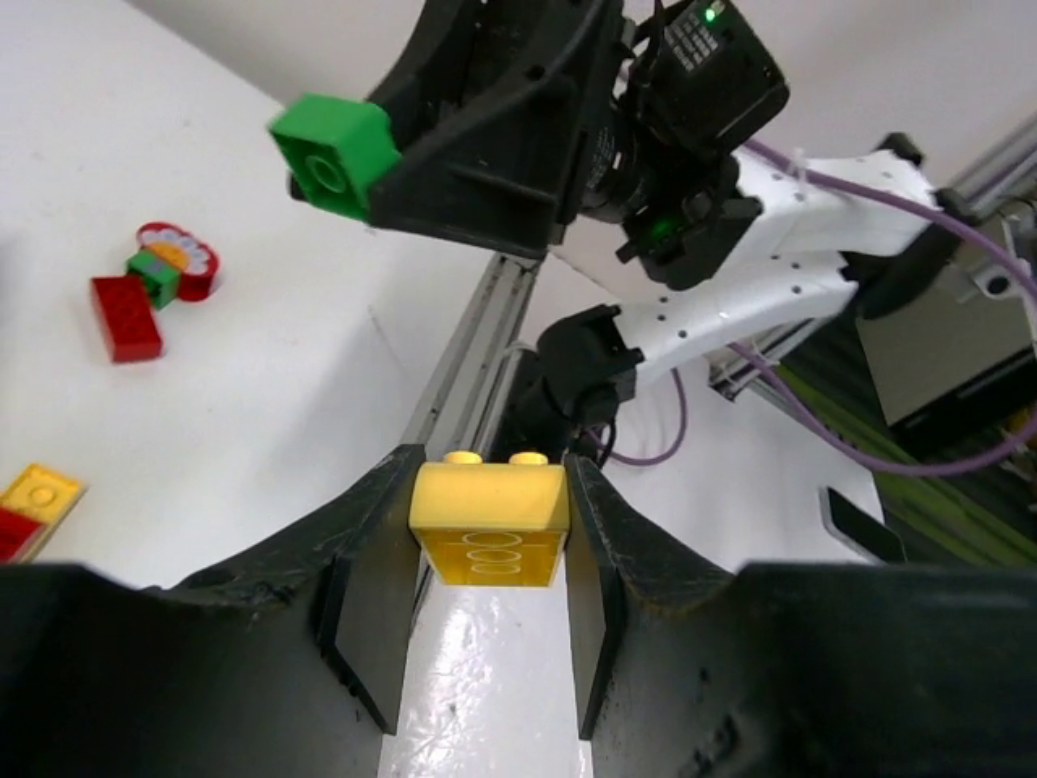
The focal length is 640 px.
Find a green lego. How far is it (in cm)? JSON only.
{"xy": [336, 145], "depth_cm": 18.1}
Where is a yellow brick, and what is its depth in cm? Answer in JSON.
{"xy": [41, 493], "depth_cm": 37.4}
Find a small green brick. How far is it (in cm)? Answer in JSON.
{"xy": [159, 276], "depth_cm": 47.3}
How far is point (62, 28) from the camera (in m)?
0.611
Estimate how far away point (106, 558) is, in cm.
37.9
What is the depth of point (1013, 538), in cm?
325.7
